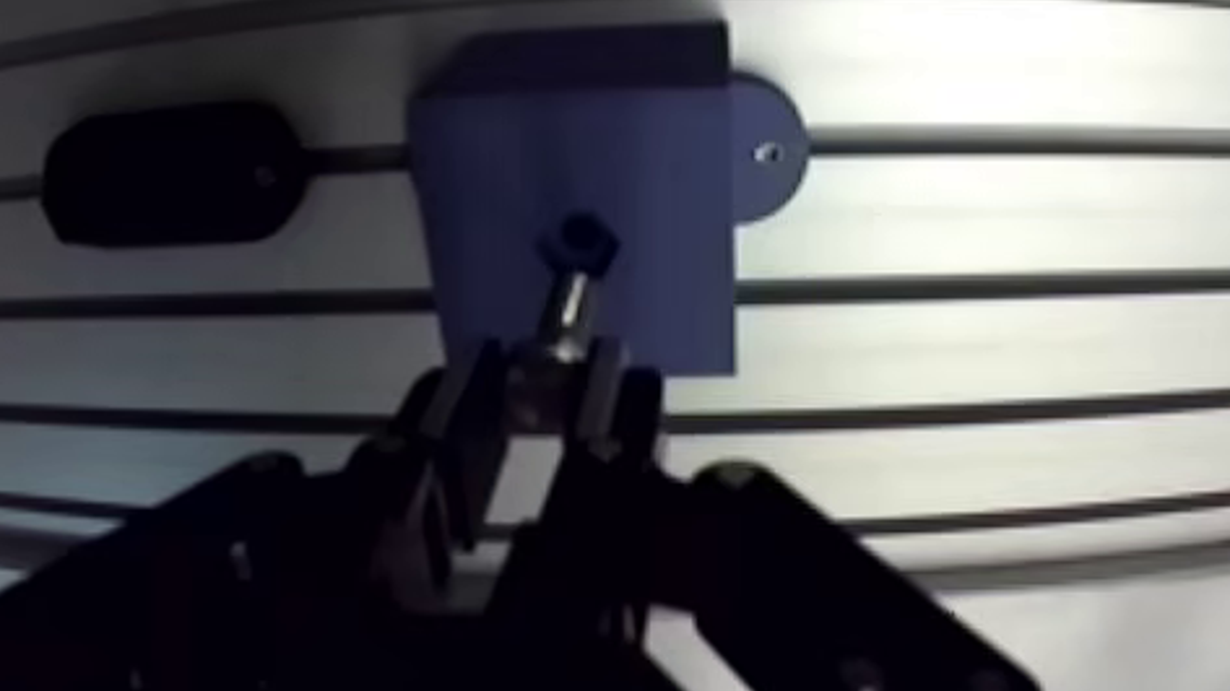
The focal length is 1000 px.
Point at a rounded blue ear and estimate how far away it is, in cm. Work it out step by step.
Location: (773, 146)
Endpoints: (768, 85), (773, 212)
Apparent size = √((773 - 768)² + (212 - 85)²) = 127 px
Real size ≈ 3.8 cm
Distance = focal length · real size / apparent size = 1000 · 3.8 / 127 = 29.9 cm
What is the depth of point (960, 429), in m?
0.34
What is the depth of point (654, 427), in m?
0.15
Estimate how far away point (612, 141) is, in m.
0.22
